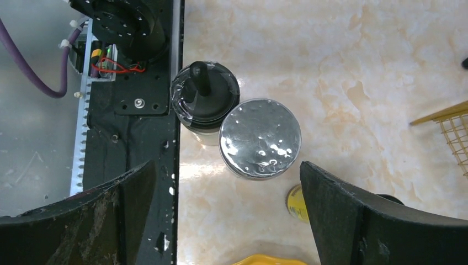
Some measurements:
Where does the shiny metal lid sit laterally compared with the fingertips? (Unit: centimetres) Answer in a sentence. It's 2.3cm right.
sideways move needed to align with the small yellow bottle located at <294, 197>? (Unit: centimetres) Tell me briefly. Roughly 7.3cm right for the small yellow bottle located at <294, 197>.
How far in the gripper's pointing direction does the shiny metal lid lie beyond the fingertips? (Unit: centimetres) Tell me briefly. 2.9cm ahead.
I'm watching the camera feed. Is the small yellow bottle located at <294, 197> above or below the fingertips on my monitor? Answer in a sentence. In the shot, the small yellow bottle located at <294, 197> is below the fingertips.
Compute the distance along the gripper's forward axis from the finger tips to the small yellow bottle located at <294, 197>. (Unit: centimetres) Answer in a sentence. The small yellow bottle located at <294, 197> is 3.8cm ahead.
